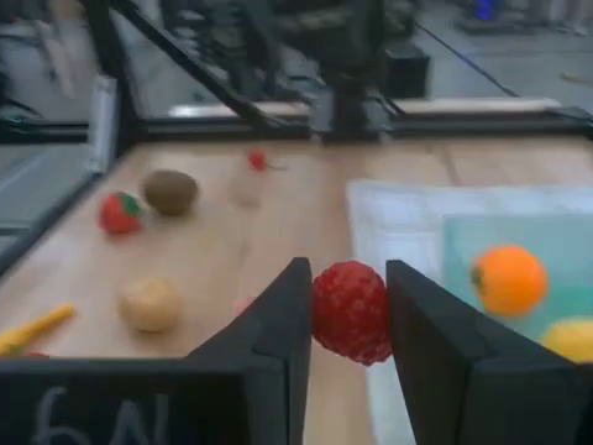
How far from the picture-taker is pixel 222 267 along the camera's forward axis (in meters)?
0.388

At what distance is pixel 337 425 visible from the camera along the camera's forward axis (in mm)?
260

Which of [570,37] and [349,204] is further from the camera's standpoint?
[570,37]

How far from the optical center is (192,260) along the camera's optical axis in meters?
0.400

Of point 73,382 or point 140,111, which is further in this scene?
point 140,111

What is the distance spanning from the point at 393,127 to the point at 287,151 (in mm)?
171

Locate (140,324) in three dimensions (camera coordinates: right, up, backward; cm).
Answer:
(-11.9, -7.8, -30.8)

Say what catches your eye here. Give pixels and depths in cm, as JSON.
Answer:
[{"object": "red strawberry", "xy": [351, 313], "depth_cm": 9.9}]

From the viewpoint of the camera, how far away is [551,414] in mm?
43

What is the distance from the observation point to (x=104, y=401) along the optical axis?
0.113 ft

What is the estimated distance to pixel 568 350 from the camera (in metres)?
0.248

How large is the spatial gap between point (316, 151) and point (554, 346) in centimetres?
41.8

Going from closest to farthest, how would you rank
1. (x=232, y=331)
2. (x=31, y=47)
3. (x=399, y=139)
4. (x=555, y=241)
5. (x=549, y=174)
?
(x=232, y=331), (x=555, y=241), (x=549, y=174), (x=399, y=139), (x=31, y=47)

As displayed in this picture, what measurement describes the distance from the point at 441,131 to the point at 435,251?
0.302 meters

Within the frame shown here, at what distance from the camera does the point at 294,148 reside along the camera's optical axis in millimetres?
614

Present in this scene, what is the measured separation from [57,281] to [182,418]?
412 millimetres

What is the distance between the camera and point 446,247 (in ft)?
1.007

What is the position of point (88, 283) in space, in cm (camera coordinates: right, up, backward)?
(-19.6, -5.7, -37.9)
